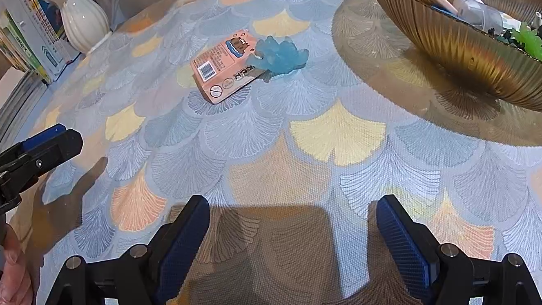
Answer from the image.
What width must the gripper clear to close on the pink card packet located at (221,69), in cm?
Close to 4.9 centimeters.
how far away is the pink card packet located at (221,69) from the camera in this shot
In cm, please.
Roughly 17.9 centimeters from the viewpoint.
